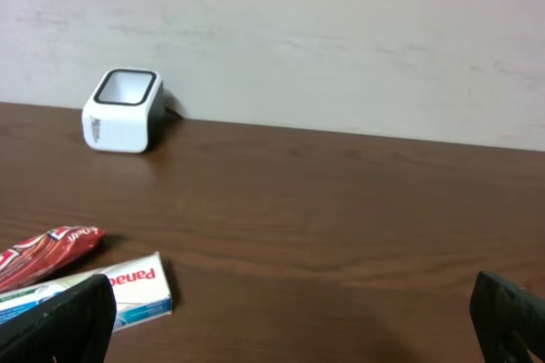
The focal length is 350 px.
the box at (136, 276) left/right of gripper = Left
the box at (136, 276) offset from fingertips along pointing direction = 14.0 centimetres
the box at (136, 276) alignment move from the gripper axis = 11.8 centimetres left and 10.9 centimetres down
